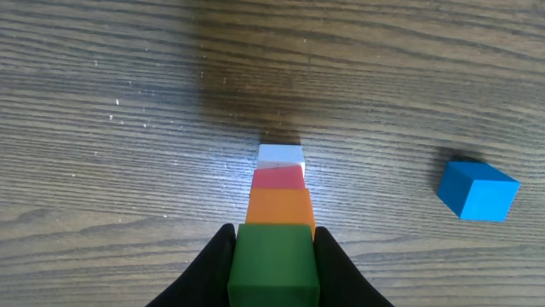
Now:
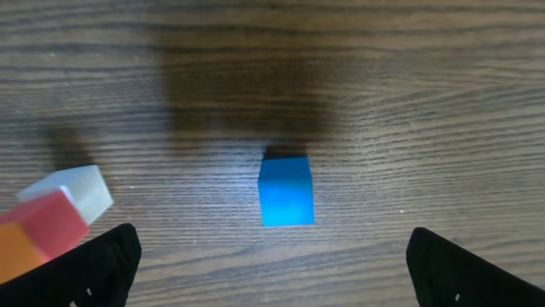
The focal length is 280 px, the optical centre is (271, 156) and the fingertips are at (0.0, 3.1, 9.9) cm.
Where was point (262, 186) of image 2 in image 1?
[474, 186]
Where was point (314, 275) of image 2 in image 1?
[448, 268]
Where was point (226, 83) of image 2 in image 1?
[447, 90]
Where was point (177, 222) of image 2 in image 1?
[349, 206]
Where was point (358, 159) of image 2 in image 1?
[528, 171]
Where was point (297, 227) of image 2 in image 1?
[452, 223]
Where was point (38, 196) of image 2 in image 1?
[277, 167]
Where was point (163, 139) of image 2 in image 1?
[370, 130]
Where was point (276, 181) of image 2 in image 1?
[489, 183]
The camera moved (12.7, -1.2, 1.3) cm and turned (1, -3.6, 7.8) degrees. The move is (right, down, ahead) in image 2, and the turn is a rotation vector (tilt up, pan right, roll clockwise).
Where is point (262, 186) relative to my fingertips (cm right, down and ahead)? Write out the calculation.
Match in image 1: (474, 186)
Lens distortion: small
Without the rotation = (474, 186) rotated by (-1, 3.6, -7.8) degrees = (505, 162)
Disparity in x = 505 - 262 = 243 px
Pixels from centre = 505 - 271 = 234 px
Depth = (focal length * move right - pixels from centre * move ahead) / disparity = (280 * 12.7 - 234 * 1.3) / 243 = (3556 - 304.2) / 243 = 3251.8 / 243 = 13.4 cm
Right of the camera = (x - centre x) * depth / focal length = (262 - 271) * 13.4 / 280 = -0.4 cm
Down from the camera = (y - centre y) * depth / focal length = (186 - 156) * 13.4 / 280 = 1.4 cm
Offset = (right, down, depth) - fingertips = (-0.4, 1.4, 13.4) - (0.0, 3.1, 9.9) = (-0.4, -1.7, 3.5) cm
Would closing now pinch that exact spot? no
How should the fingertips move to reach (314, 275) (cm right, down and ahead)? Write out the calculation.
Match in image 1: (448, 268)
Lens distortion: small
Without the rotation = (448, 268) rotated by (-1, 3.6, -7.8) degrees = (490, 251)
Disparity in x = 490 - 314 = 176 px
Pixels from centre = 490 - 271 = 219 px
Depth = (focal length * move right - pixels from centre * move ahead) / disparity = (280 * 12.7 - 219 * 1.3) / 176 = (3556 - 284.7) / 176 = 3271.3 / 176 = 18.6 cm
Right of the camera = (x - centre x) * depth / focal length = (314 - 271) * 18.6 / 280 = 2.9 cm
Down from the camera = (y - centre y) * depth / focal length = (275 - 156) * 18.6 / 280 = 7.9 cm
Offset = (right, down, depth) - fingertips = (2.9, 7.9, 18.6) - (0.0, 3.1, 9.9) = (2.9, 4.8, 8.7) cm
Would closing now pinch that exact spot? no
